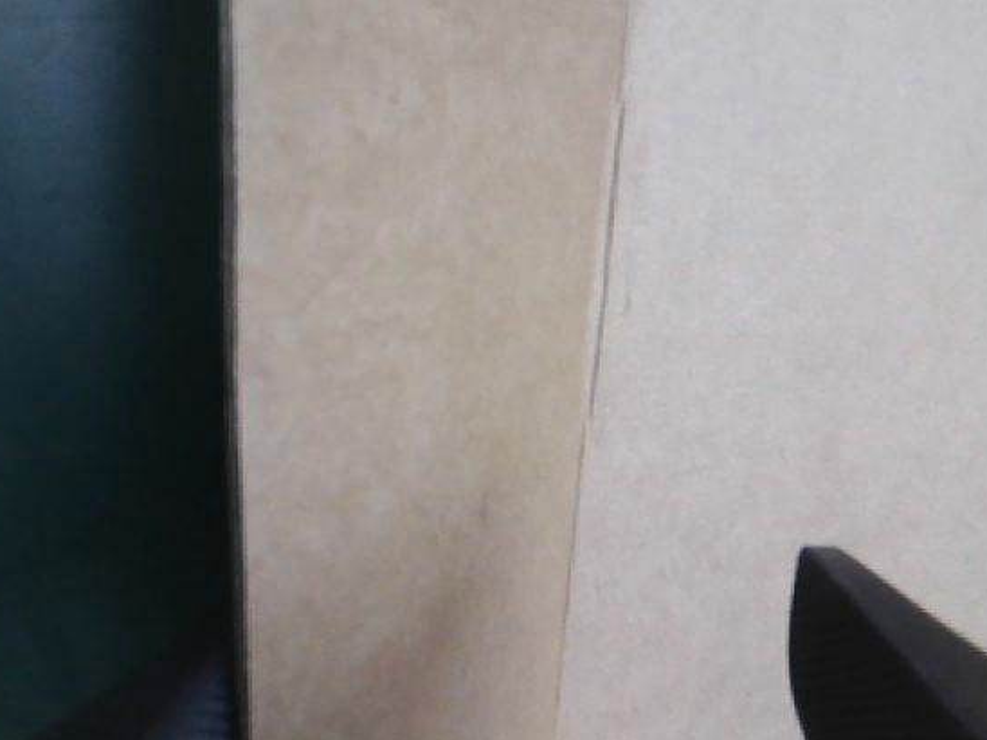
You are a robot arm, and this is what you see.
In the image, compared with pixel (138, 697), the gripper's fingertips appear higher.
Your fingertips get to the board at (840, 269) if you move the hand 69 mm to the right, 23 mm up and 105 mm forward.
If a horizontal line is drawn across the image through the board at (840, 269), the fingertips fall below it.
